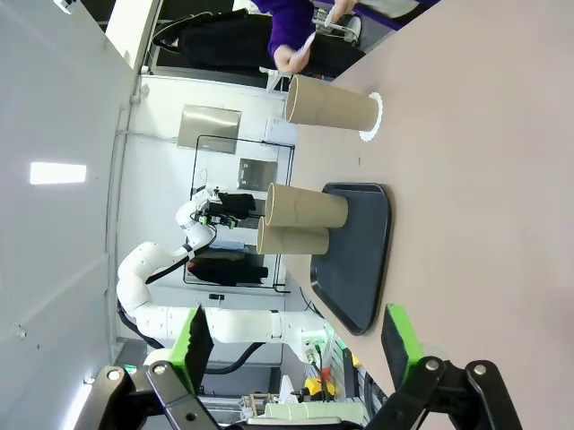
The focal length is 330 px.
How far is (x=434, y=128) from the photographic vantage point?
39.4 centimetres

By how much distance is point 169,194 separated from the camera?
157.95 inches

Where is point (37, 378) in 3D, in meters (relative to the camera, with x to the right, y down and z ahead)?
(-2.038, 1.240, 1.798)

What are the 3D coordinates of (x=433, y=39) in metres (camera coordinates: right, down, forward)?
(0.204, -0.266, 0.390)

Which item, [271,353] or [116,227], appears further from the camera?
[271,353]

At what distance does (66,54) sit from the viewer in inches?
73.93

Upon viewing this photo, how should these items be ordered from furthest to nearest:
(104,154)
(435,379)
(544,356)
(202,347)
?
(104,154), (544,356), (202,347), (435,379)

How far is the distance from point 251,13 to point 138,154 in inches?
102.08

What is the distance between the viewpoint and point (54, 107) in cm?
192.9

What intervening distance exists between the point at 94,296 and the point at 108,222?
0.940 metres

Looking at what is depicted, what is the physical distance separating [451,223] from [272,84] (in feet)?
11.076

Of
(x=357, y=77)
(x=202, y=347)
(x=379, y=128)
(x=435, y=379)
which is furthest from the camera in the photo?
(x=357, y=77)

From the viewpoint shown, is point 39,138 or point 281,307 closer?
point 39,138

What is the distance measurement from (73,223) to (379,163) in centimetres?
308.2

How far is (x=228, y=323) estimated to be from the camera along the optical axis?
0.946 m

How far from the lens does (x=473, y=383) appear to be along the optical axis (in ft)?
0.267

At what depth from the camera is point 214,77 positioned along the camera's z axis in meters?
4.035

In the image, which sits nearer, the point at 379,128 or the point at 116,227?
the point at 379,128

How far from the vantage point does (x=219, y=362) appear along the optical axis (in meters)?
4.245

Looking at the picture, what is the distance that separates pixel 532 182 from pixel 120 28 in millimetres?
4544

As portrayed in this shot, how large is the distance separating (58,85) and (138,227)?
2333 mm

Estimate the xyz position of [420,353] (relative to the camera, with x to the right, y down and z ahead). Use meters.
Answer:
(0.043, 0.044, 0.098)

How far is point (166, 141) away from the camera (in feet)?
12.939
